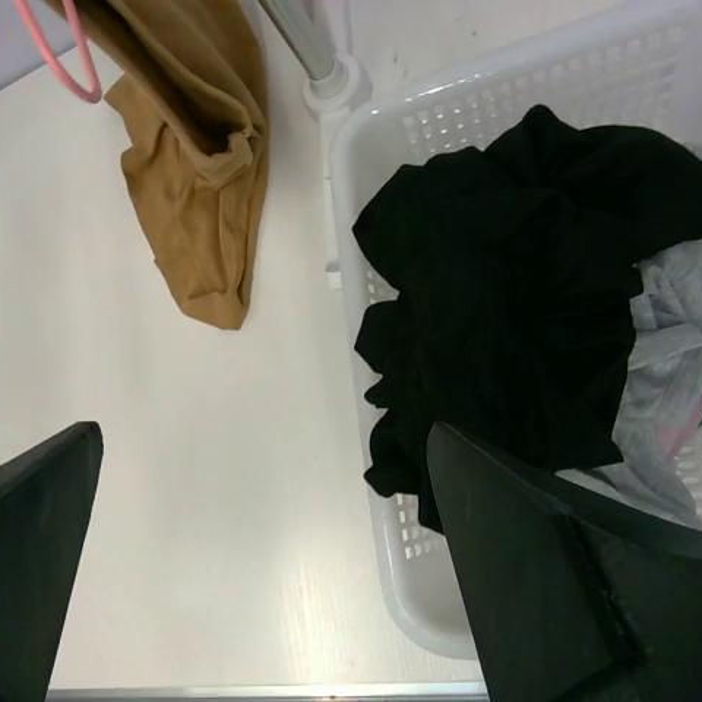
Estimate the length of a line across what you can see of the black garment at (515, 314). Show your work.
Real span ≈ 17.1 cm
Edge pixels: (358, 238), (626, 369)
Span in pixels = √((626 − 358)² + (369 − 238)²) = 298 px
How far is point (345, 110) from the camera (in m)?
0.49
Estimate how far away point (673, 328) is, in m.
0.28
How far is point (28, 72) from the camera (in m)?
0.71
